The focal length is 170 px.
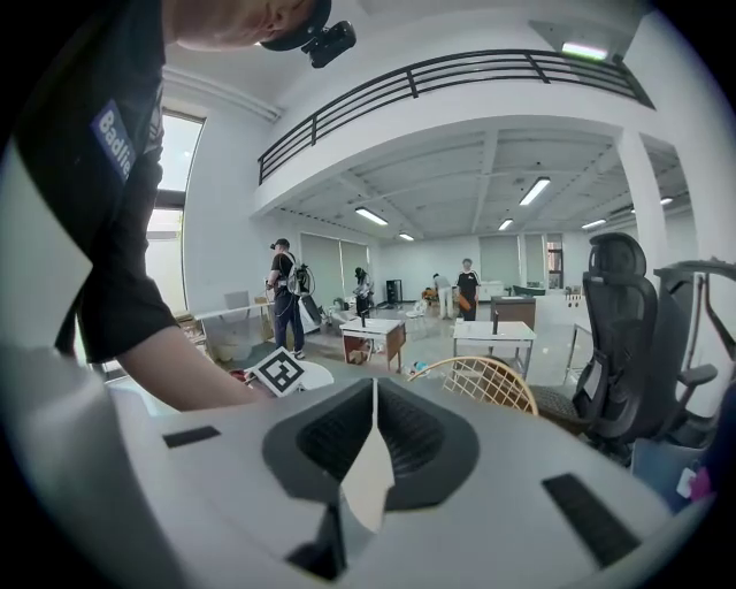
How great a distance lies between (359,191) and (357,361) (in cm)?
261.5

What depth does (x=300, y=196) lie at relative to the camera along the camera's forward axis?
2.848 metres

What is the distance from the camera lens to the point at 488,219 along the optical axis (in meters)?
4.448

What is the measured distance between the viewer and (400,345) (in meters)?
2.085

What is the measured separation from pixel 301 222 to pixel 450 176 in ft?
10.981

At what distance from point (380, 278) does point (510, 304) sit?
4.202 meters

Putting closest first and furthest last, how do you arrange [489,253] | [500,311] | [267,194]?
[267,194]
[500,311]
[489,253]

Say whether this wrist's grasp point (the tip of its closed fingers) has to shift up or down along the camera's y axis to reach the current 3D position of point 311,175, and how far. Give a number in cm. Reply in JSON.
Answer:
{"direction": "up", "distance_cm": 153.1}

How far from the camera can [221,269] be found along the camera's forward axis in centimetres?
236.3

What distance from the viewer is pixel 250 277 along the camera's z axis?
284.7 centimetres

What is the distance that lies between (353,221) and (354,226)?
0.454m

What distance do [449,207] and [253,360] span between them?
16.434 ft

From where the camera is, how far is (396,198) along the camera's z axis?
3294 millimetres

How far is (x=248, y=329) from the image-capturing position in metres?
2.664

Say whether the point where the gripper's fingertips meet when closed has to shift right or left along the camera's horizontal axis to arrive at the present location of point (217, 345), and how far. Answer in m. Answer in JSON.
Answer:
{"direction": "left", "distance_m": 2.394}

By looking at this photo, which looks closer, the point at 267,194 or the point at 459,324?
the point at 459,324

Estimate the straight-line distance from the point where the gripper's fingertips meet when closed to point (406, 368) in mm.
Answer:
1900

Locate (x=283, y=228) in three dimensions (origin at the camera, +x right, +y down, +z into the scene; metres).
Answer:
(-1.981, -1.420, 3.454)

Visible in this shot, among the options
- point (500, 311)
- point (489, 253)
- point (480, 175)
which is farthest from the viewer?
point (489, 253)

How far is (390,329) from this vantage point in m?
1.794

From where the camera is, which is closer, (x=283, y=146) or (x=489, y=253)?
(x=283, y=146)

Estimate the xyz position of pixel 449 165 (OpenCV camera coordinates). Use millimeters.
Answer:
(1124, -1888, 2104)

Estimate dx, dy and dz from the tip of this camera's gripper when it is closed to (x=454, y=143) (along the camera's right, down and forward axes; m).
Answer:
(1.011, -1.889, 1.510)

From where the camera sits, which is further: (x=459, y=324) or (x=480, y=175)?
(x=480, y=175)

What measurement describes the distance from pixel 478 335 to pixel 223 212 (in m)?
4.035

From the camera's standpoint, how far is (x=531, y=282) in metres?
4.611

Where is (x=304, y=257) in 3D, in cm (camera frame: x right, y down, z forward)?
(-172.5, -88.7, 412.0)
